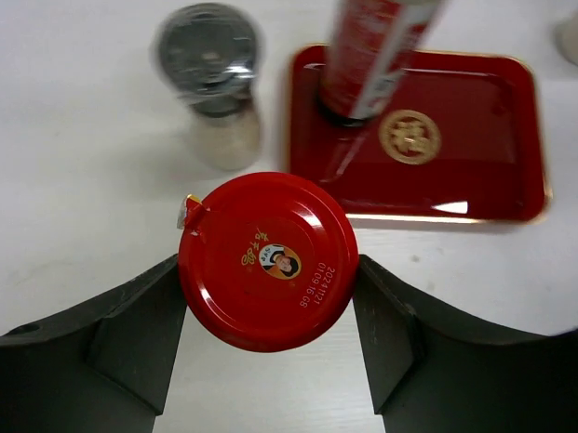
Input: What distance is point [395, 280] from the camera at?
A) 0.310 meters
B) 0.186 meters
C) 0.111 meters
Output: C)
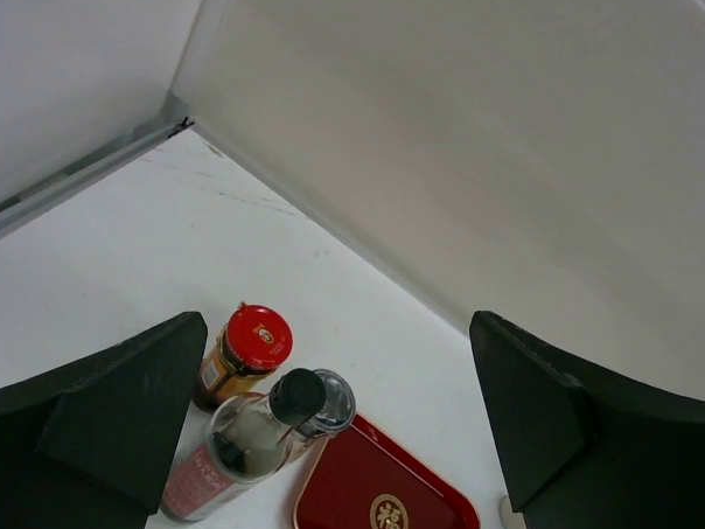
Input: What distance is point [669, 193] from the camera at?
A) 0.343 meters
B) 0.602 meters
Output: B)
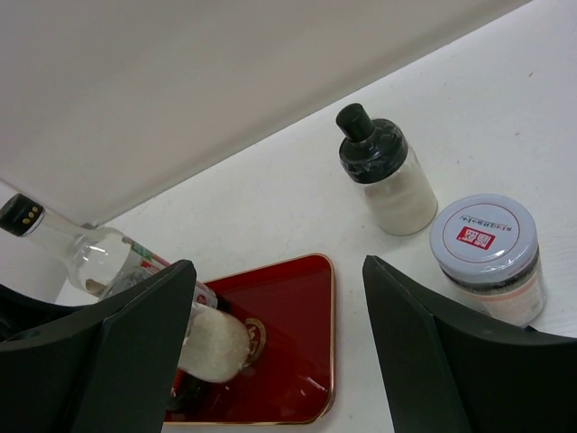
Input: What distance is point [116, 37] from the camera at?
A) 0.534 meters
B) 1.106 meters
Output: A)
